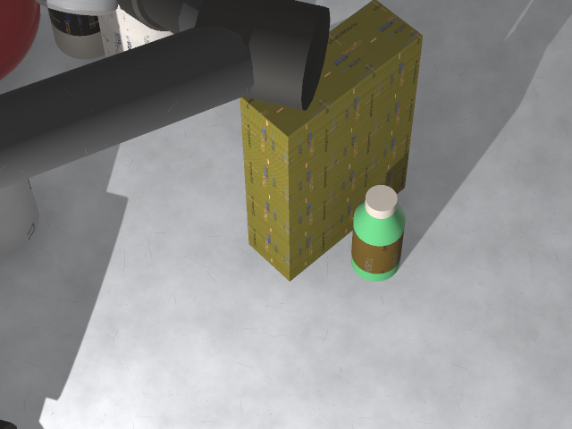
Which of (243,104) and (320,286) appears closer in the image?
(243,104)

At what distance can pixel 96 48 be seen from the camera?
4.802 feet

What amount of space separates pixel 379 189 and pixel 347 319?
0.140m

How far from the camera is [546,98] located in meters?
1.438

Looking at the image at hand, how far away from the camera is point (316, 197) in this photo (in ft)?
4.034

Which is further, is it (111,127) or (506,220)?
(506,220)

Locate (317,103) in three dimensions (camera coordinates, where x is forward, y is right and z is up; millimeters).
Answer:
(1130, 27, 96)

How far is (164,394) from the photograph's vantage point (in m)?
1.248

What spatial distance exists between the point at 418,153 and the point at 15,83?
0.454 meters

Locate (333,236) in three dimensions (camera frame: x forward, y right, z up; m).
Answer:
(1.320, 0.048, -0.022)

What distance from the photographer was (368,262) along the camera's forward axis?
1285mm

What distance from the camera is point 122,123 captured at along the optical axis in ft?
2.617

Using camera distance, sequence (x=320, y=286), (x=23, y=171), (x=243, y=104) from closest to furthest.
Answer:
(x=23, y=171), (x=243, y=104), (x=320, y=286)

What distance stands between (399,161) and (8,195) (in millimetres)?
388

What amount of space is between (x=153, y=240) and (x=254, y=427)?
0.764ft

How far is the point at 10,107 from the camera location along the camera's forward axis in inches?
30.28

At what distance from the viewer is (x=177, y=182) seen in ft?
4.532
